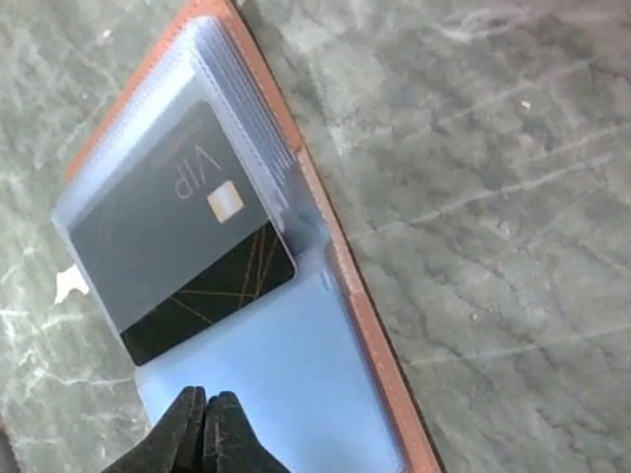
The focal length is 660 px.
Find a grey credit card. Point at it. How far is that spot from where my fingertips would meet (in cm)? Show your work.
Where the fingertips would meet: pixel (221, 395), depth ≈ 14.9 cm
Grey credit card: pixel (179, 246), depth ≈ 19.7 cm
Ahead = object depth - fingertip depth = 19.7 - 14.9 = 4.8 cm
Right of the fingertips ≈ -1.3 cm
Down from the fingertips ≈ -3.9 cm
Straight-line distance = sqrt(ahead^2 + right^2 + down^2) = sqrt(4.8^2 + (-1.3)^2 + (-3.9)^2) = 6.3 cm
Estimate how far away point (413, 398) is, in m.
0.17
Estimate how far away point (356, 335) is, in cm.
16.2
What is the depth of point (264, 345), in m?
0.18
